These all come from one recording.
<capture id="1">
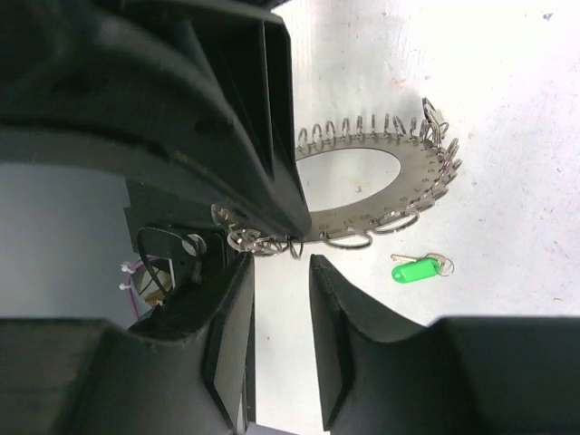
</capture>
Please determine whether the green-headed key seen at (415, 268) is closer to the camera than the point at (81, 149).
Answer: Nope.
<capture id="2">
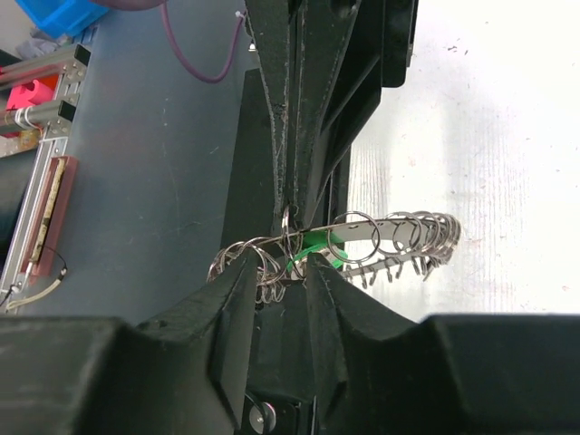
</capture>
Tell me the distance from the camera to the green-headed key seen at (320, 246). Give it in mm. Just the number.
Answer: 152
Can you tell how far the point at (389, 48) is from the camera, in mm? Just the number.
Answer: 151
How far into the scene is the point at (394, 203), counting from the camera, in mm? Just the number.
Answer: 373
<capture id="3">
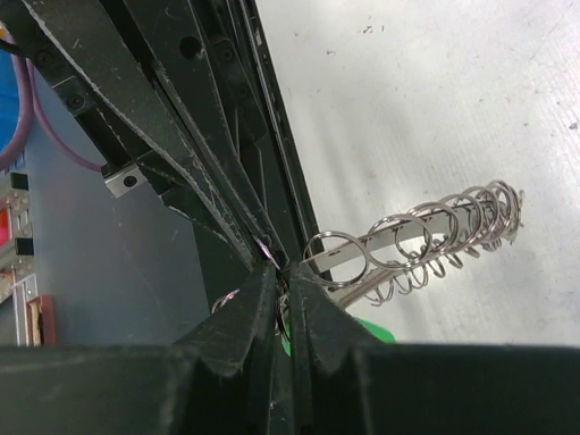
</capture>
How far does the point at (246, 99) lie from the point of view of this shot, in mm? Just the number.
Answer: 198
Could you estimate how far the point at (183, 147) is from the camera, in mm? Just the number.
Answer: 148
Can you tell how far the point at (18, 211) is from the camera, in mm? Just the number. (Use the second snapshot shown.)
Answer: 726
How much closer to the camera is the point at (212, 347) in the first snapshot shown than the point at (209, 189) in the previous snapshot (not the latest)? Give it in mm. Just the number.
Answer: 404
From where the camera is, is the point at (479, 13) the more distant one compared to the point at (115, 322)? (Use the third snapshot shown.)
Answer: Nope.
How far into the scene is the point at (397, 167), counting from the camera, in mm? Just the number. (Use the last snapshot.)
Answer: 387
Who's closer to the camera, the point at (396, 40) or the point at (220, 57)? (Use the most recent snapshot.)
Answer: point at (220, 57)
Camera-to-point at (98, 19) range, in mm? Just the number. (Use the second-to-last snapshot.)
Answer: 708
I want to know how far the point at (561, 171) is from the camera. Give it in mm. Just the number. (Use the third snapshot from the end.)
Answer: 296
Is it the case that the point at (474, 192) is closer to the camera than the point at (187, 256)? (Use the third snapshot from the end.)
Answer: Yep.
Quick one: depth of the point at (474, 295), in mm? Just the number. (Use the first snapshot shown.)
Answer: 368
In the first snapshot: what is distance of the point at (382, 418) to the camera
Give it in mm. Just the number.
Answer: 57
